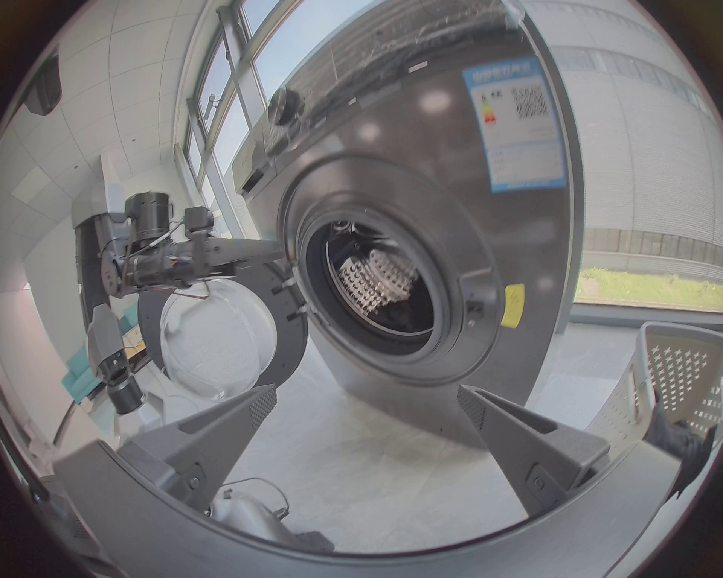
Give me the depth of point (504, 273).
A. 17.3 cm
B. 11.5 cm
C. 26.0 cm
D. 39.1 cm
A
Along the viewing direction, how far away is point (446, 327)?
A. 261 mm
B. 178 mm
A
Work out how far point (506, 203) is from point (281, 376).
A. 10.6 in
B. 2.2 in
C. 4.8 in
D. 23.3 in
D
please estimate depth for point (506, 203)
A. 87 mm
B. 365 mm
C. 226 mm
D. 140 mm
D
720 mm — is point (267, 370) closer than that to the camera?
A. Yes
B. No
A
